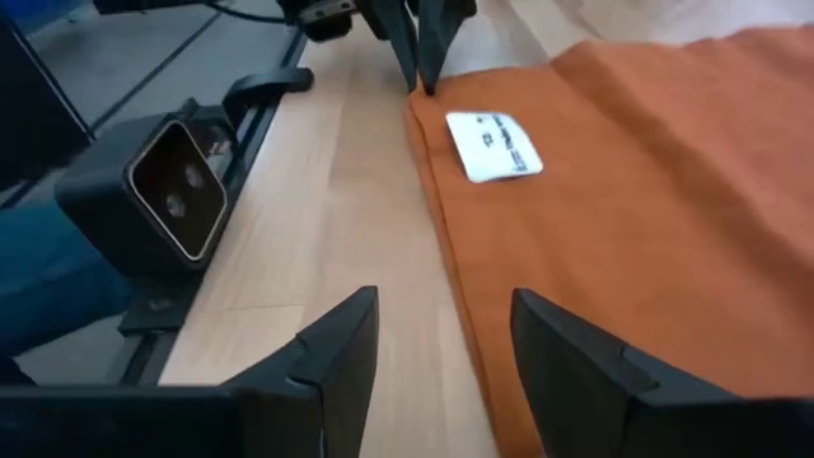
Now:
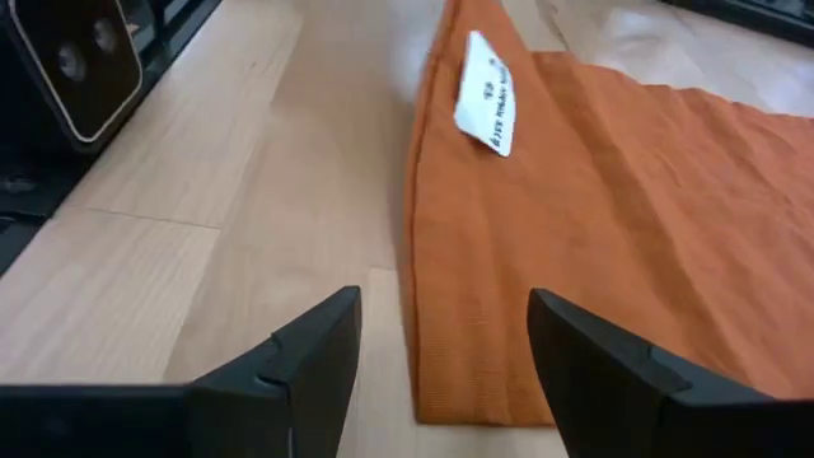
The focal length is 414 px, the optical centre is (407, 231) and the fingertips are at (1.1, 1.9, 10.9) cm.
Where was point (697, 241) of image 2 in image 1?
[777, 194]
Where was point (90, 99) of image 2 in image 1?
[192, 227]
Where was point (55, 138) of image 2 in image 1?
[174, 262]
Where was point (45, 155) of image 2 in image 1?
[170, 277]
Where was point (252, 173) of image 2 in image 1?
[322, 250]
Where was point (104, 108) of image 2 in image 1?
[204, 231]
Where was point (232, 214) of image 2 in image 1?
[311, 289]
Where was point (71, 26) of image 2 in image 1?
[170, 177]
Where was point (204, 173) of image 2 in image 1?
[284, 260]
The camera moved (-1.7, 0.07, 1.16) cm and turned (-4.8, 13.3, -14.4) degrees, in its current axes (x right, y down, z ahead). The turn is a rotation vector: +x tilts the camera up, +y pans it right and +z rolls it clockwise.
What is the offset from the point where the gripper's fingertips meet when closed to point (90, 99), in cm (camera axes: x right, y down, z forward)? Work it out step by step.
Match in image 1: (192, 227)
Lens distortion: small
Without the rotation = (192, 227) rotated by (4.8, -13.3, 14.4) degrees = (63, 112)
Shift in x = 63 - 90 = -27 px
Pixels from centre = 63 - 407 = -344 px
Depth = (focal length × move right - pixels from centre × move ahead) / shift = (414 × (-1.7) - (-344) × 1.16) / (-27) = (-703.8 - (-399.04)) / (-27) = -304.76 / (-27) = 11.3 cm
Right of the camera = (x - centre x) × depth / focal length = (90 - 407) × 11.3 / 414 = -8.7 cm
Down from the camera = (y - centre y) × depth / focal length = (99 - 231) × 11.3 / 414 = -3.6 cm
Offset = (right, down, depth) - fingertips = (-8.7, -3.6, 11.3) - (1.1, 1.9, 10.9) = (-9.8, -5.5, 0.4) cm
Would closing now pinch that exact spot? no
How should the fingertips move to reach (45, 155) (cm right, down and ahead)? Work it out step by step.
Match in image 1: (170, 277)
Lens distortion: small, but the point shifts too little to triangulate reliably
Depth ≈ 11.7 cm
Right of the camera ≈ -10.4 cm
Down from the camera ≈ -2.2 cm
Offset = (right, down, depth) - fingertips = (-10.4, -2.2, 11.7) - (1.1, 1.9, 10.9) = (-11.5, -4.1, 0.8) cm
Would closing now pinch that exact spot? no
